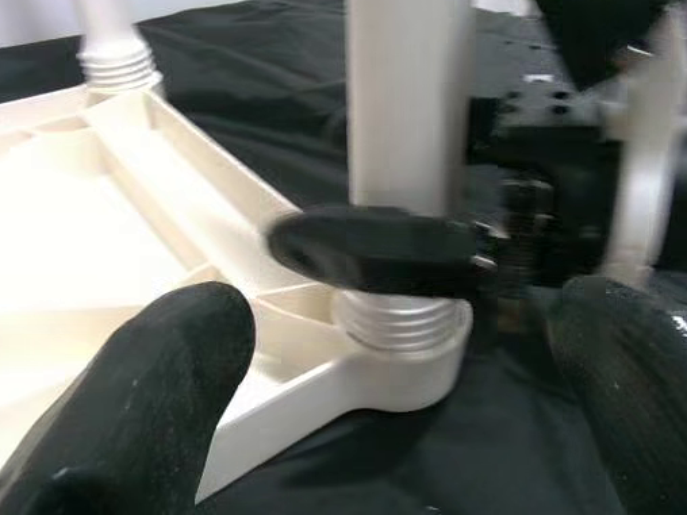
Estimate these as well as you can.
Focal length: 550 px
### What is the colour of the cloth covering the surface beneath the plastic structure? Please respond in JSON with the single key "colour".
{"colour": "black"}

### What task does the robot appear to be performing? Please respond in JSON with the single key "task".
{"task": "assembling or handling a white plastic structure with upright posts"}

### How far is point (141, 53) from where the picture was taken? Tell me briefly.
Maybe 335 millimetres.

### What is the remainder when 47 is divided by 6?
The remainder is 5.

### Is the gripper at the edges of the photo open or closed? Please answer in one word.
Open

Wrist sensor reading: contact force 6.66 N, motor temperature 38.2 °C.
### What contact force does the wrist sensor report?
6.66 N

